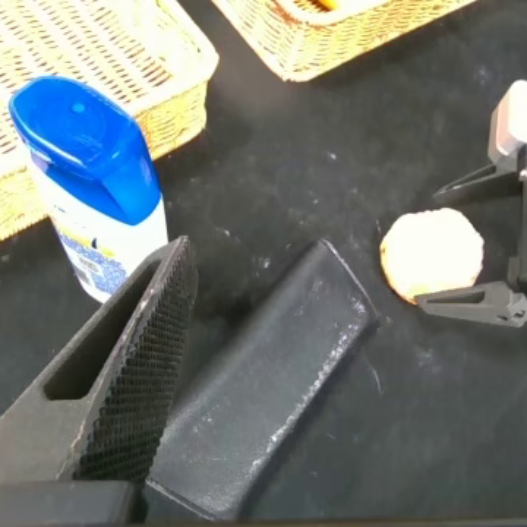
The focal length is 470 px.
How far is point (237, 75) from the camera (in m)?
0.40
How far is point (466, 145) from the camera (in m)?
0.46
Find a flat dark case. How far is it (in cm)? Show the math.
Position in the image: (275, 381)
Edge pixels: (219, 355), (305, 415)
Span in pixels = sqrt((305 - 219)**2 + (415 - 355)**2) = 105 px
Real span ~ 6.4 cm
Depth = focal length * real span / span in pixels = 470 * 6.4 / 105 = 28.6 cm
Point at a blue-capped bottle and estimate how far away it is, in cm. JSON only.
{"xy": [91, 183], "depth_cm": 17.1}
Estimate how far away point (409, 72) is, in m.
0.47
